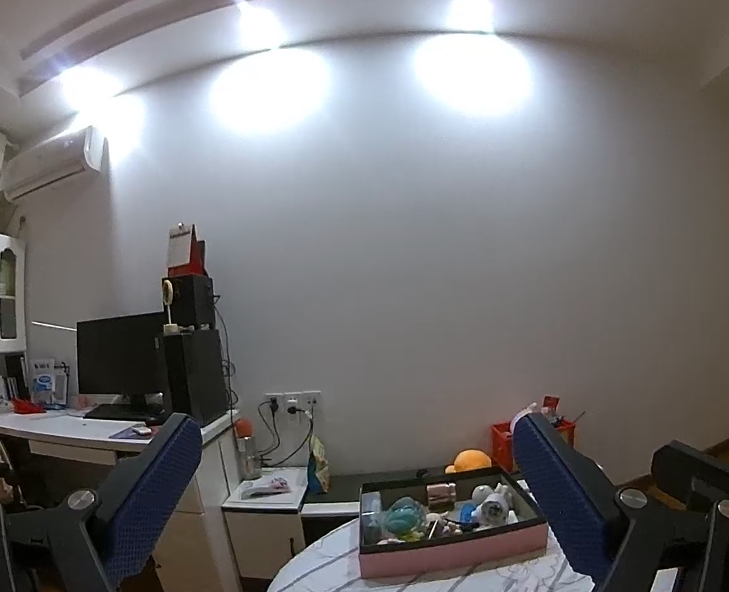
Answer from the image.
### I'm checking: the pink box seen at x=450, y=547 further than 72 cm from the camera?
no

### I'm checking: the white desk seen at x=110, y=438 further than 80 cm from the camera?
yes

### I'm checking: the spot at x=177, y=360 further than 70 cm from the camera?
yes

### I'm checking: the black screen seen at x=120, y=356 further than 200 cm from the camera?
no

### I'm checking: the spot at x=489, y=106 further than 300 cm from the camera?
no

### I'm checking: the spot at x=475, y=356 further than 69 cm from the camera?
yes

